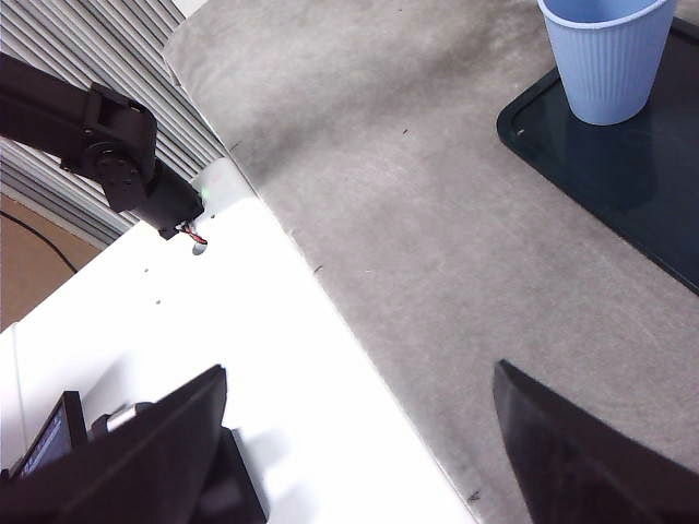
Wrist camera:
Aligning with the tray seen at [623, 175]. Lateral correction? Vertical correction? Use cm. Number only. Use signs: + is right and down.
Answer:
19.0, 0.0
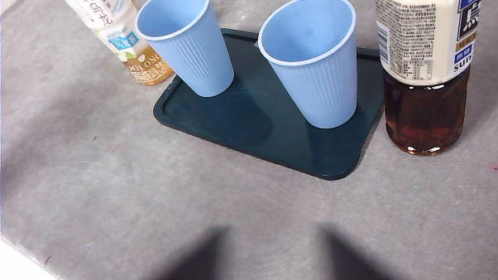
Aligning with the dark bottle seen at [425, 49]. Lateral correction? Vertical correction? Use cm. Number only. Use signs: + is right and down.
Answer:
9.6, -4.4
